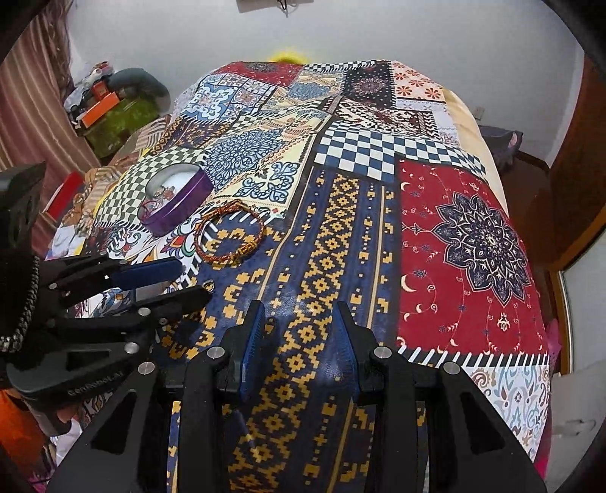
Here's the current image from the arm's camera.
whats closer to the camera point 381,352 or point 102,165 Point 381,352
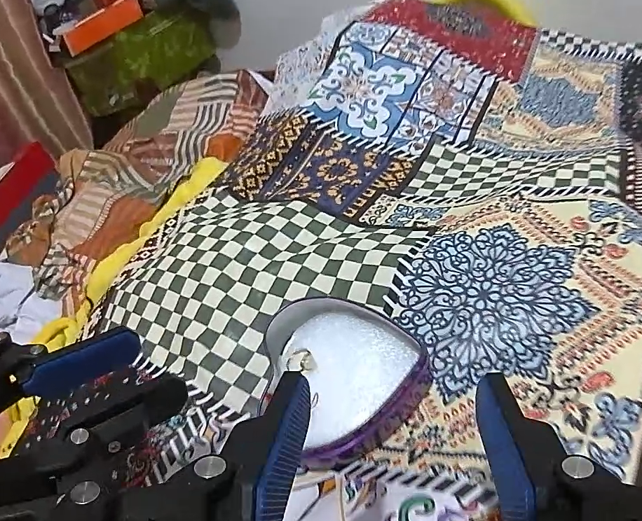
whats closer to the camera point 478,173 or point 157,124 Point 478,173
